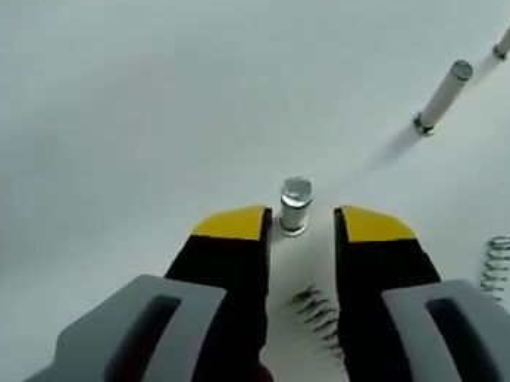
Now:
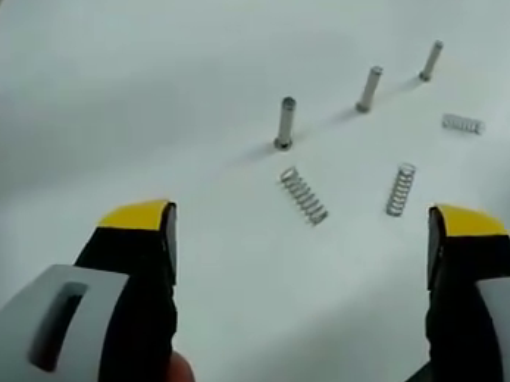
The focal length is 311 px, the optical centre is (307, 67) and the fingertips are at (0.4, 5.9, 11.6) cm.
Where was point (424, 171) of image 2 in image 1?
out of view
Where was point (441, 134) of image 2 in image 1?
out of view
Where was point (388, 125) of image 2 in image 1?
[466, 145]
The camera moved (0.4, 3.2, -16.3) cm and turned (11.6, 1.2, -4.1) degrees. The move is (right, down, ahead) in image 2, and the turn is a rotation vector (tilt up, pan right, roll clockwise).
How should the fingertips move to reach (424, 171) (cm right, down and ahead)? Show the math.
Match in image 1: out of view, so can't triangulate
Estimated depth ≈ 27.8 cm
Right of the camera ≈ 11.4 cm
Down from the camera ≈ 10.2 cm
From the fingertips = (right, down, depth) - fingertips = (11.4, 10.2, 27.8) - (0.4, 5.9, 11.6) = (11.0, 4.3, 16.2) cm
Would the fingertips close on that exact spot? no
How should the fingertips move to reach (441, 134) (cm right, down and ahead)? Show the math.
Match in image 1: out of view, so can't triangulate
Estimated depth ≈ 31.9 cm
Right of the camera ≈ 15.0 cm
Down from the camera ≈ 7.5 cm
From the fingertips = (right, down, depth) - fingertips = (15.0, 7.5, 31.9) - (0.4, 5.9, 11.6) = (14.6, 1.6, 20.3) cm
Would the fingertips close on that exact spot? no
